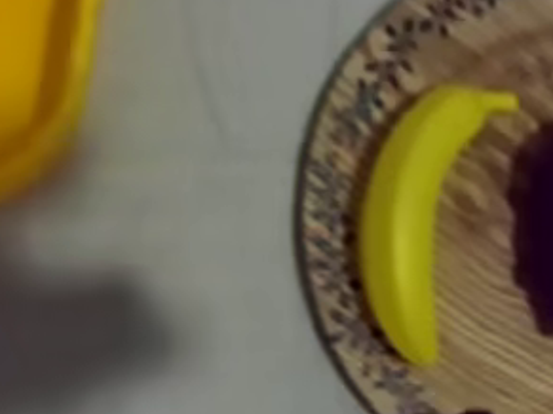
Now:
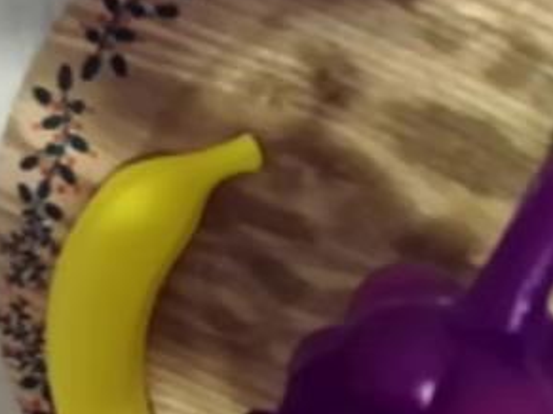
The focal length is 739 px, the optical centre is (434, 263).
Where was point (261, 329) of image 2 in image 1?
[487, 214]
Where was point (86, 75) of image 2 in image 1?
[422, 29]
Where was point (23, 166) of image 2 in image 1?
[366, 68]
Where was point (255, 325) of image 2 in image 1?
[483, 211]
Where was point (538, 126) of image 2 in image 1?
out of view
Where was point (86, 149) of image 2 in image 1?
[411, 71]
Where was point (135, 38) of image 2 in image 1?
[456, 19]
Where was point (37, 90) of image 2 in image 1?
[388, 26]
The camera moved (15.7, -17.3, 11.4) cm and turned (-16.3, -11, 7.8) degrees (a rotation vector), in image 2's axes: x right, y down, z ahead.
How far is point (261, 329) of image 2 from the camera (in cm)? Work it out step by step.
In image 1: (487, 214)
Lens distortion: small
With the camera's turn undone = (487, 214) rotated by (16.3, 11, -7.8) degrees = (619, -31)
Parallax in y = -31 − 329 = -360 px
Pixels from centre = -31 − 263 = -294 px
Depth = (focal length × move down − pixels from centre × move ahead) / parallax = (739 × (-17.3) − (-294) × 11.4) / (-360) = (-12784.7 − (-3351.6)) / (-360) = -9433.1 / (-360) = 26.2 cm
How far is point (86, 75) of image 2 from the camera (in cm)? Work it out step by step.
In image 1: (422, 29)
Lens distortion: too large to triangulate
Estimated depth ≈ 22.4 cm
